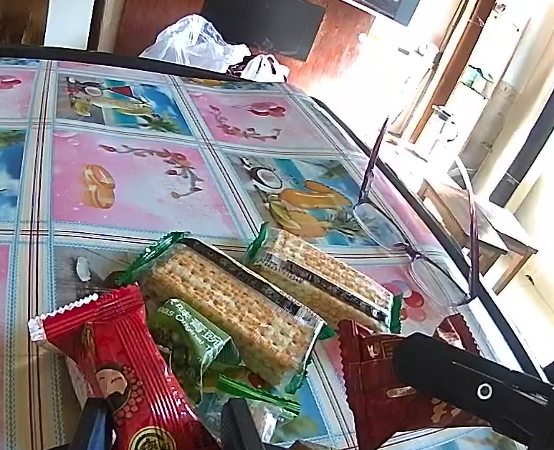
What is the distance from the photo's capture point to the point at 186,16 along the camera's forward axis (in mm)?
1461

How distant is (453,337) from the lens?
0.178 metres

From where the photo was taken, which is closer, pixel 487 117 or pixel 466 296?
pixel 466 296

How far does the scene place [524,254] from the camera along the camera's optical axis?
1703mm

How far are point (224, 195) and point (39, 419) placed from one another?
22.5cm

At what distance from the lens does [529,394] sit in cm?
11.5

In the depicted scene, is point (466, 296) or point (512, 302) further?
point (512, 302)

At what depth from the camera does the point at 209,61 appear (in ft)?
4.395

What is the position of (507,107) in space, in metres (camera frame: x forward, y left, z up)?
(2.522, -1.522, 0.795)

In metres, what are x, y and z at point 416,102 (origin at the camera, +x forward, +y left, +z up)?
(2.290, -0.785, 0.681)

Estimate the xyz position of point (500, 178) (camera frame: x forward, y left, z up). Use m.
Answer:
(2.542, -1.434, 0.335)

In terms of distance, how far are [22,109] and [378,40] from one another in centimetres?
194.1

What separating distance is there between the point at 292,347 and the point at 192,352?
60 mm

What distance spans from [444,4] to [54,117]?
2.241 m

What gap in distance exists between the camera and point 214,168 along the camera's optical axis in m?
0.367

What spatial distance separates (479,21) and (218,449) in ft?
8.256

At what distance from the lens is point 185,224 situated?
0.950 ft

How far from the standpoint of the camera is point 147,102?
0.433 metres

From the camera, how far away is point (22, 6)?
0.787 metres

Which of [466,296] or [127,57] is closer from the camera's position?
[466,296]

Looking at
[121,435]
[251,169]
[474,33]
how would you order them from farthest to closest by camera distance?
[474,33]
[251,169]
[121,435]

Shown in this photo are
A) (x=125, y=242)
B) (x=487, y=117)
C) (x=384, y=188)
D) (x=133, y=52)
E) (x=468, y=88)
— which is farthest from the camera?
(x=487, y=117)

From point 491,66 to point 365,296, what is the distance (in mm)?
2492
